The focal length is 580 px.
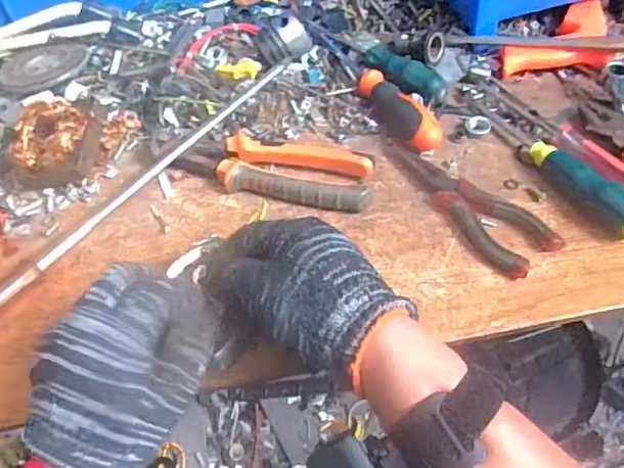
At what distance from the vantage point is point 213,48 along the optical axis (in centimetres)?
60.5

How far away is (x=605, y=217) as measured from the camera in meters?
0.46

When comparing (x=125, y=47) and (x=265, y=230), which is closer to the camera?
(x=265, y=230)

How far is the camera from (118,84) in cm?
58.8

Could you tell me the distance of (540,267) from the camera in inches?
17.20

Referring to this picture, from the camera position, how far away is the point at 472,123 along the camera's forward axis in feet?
1.72

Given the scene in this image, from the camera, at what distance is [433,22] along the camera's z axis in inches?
24.23

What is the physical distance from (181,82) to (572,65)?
15.08 inches

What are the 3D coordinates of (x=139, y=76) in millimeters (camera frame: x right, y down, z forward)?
(-172, -158, 578)

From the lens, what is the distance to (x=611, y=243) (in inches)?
17.55

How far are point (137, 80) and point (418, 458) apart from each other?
0.46m

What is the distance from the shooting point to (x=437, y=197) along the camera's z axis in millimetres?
474

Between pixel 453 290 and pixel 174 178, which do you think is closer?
pixel 453 290

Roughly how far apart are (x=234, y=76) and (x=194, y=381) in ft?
1.12

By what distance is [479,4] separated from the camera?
1.808 ft

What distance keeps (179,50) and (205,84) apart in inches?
2.10

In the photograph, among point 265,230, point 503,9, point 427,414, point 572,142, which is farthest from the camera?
point 503,9

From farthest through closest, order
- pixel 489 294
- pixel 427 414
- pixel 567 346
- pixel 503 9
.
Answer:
pixel 567 346
pixel 503 9
pixel 489 294
pixel 427 414

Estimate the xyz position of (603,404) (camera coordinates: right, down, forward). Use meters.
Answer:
(0.561, 0.328, 1.115)

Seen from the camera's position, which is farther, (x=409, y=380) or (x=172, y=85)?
(x=172, y=85)

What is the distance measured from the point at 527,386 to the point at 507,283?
2.589 feet

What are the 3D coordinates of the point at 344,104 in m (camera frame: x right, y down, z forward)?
(0.031, -0.124, 0.552)

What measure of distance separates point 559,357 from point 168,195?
894 millimetres
